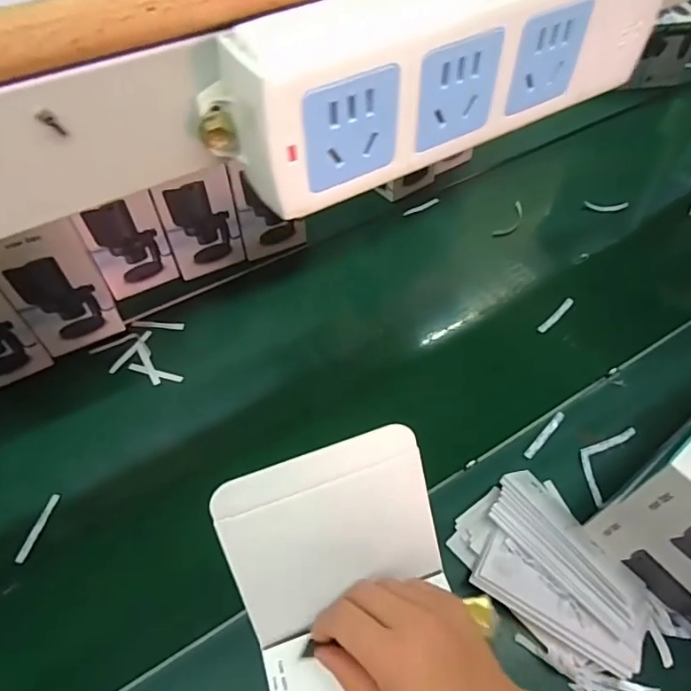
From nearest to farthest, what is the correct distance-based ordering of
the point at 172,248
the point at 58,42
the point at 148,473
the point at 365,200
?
the point at 58,42, the point at 148,473, the point at 172,248, the point at 365,200

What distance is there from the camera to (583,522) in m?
0.631

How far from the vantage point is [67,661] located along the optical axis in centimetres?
60.2

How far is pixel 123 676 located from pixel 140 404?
1.184 feet

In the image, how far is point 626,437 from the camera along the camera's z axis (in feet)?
2.310

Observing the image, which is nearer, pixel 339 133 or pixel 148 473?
pixel 339 133

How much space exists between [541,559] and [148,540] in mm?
494

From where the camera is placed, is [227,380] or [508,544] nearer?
[508,544]

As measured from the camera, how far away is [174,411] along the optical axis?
78.0 centimetres

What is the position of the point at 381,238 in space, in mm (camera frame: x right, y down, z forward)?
(76, -221, 1054)

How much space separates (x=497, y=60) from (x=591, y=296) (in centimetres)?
126.0

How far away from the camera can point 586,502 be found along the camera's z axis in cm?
65.5

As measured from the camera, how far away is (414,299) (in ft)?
3.653

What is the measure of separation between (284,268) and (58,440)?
18.92 inches

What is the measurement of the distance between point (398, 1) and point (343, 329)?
919mm

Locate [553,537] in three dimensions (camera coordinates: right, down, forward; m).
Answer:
(0.241, 0.222, 0.583)

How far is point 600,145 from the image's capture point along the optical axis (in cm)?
185.2

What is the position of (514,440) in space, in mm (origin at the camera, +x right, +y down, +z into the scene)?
(241, 135, 721)

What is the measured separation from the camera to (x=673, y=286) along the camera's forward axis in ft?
3.815

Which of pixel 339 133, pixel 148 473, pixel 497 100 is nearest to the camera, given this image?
pixel 339 133

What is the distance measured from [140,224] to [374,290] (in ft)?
1.563

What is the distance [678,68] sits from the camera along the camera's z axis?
1197mm

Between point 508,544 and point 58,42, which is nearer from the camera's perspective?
point 58,42
